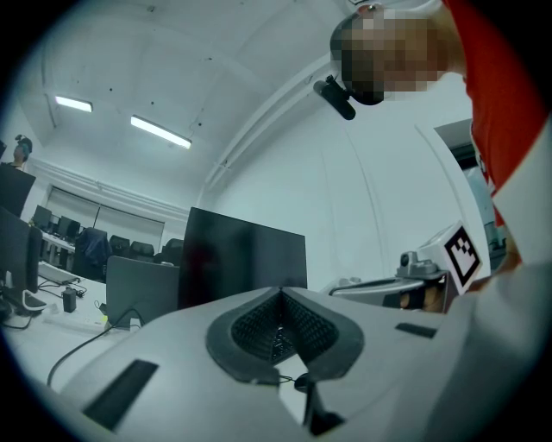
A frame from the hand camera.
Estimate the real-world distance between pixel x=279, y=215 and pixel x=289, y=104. Roughly 1.40 m.
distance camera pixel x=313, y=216 Roughly 1.06 m.
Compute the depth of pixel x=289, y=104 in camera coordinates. Roughly 1.29 m.
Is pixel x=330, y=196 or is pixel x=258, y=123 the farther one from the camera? Pixel x=258, y=123.
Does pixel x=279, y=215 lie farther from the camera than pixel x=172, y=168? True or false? False.
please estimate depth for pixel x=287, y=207 Roughly 1.31 m.
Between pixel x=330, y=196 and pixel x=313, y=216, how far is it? Roughly 0.21 m.
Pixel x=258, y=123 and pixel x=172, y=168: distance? Roughly 2.57 m.
